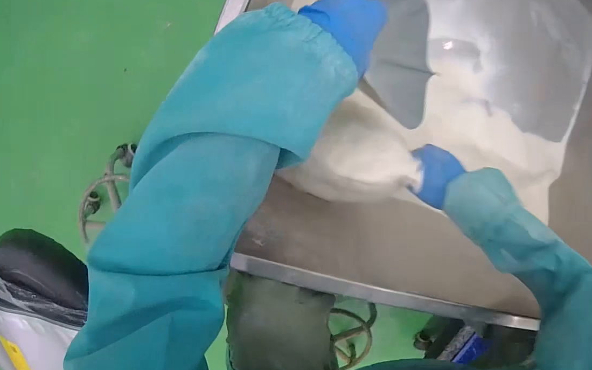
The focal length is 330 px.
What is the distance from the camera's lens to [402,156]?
429 mm

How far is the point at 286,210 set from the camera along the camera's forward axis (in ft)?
1.414

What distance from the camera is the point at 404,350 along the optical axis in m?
0.933

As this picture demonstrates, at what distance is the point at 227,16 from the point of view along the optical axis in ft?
0.752

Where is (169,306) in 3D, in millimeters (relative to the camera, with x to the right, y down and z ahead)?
(-91, 81, 209)

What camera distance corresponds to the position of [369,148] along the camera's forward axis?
408mm

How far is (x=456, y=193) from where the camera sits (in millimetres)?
378

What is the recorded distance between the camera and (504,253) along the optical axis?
342 millimetres

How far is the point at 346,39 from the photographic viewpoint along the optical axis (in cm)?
24.3

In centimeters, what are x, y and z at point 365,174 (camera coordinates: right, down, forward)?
(8.2, -1.3, 39.0)

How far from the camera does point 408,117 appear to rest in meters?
0.344

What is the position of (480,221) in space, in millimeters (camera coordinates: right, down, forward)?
(224, 40, 359)
